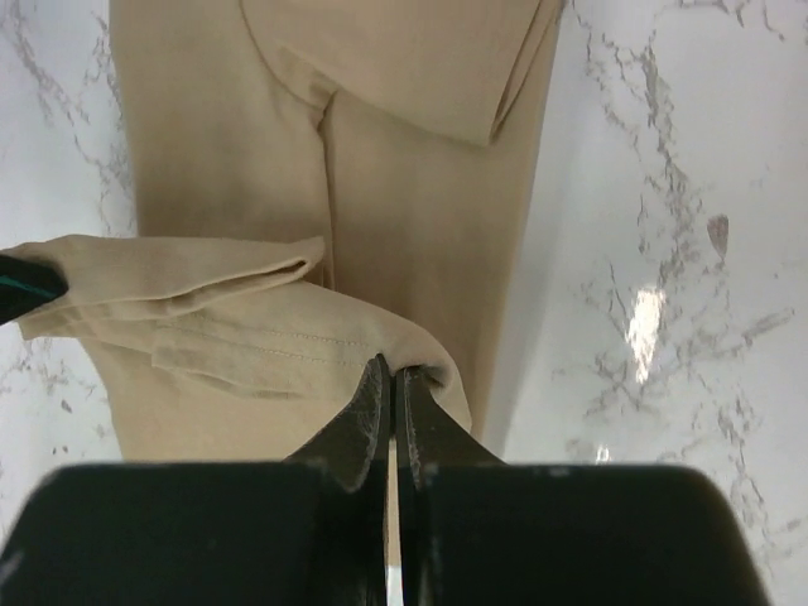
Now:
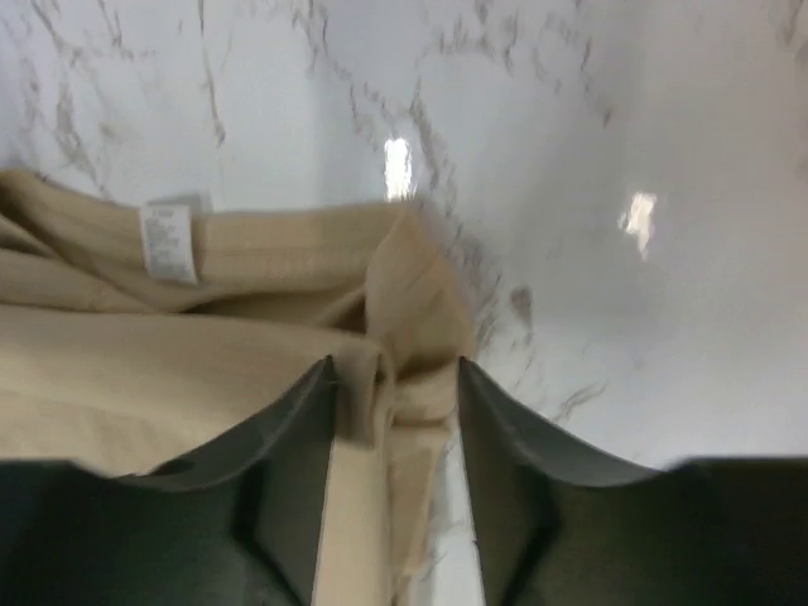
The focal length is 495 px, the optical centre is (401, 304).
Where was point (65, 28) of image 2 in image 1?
out of view
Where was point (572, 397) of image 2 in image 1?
[757, 324]
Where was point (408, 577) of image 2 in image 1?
hidden
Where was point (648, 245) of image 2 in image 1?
out of view
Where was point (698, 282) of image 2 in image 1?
out of view
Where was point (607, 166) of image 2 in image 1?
out of view
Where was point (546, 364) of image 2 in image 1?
[735, 291]
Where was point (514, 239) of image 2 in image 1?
[720, 170]
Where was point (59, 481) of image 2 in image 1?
on the gripper
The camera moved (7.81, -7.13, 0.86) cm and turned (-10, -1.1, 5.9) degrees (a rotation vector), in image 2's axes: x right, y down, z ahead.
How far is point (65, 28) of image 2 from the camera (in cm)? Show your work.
In image 1: out of view, so can't triangulate
Depth by eye ~ 18.0 cm
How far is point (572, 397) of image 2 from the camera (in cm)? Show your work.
In image 1: (757, 324)
Lens distortion: small
With the camera's turn undone = (757, 324) rotated by (10, 1.1, -5.9) degrees = (773, 198)
Disparity in x = 773 - 572 = 201 px
Pixels from centre = 773 - 401 = 372 px
Depth = (focal length * move right - pixels from centre * move ahead) / disparity = (495 * 7.81 - 372 * 0.86) / 201 = (3865.95 - 319.92) / 201 = 3546.03 / 201 = 17.6 cm
